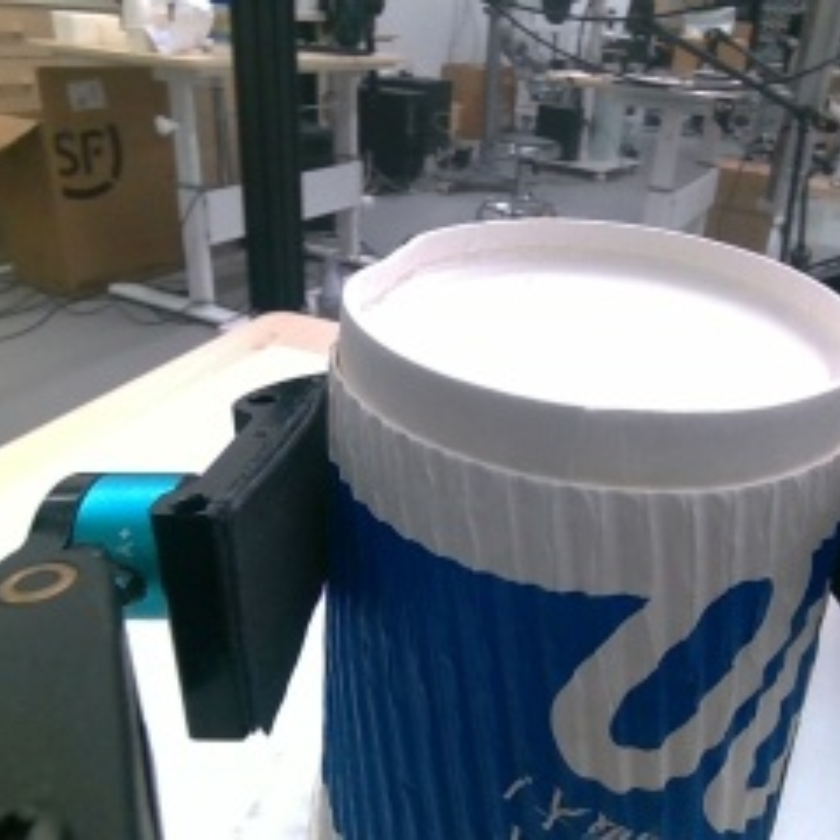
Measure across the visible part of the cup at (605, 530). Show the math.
True size ≈ 5.4 cm
Endpoints: (338, 526), (835, 535)
Apparent size = √((835 - 338)² + (535 - 526)²) = 497 px
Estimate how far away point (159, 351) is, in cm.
208.9
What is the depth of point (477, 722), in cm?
7.9
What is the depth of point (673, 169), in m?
2.58
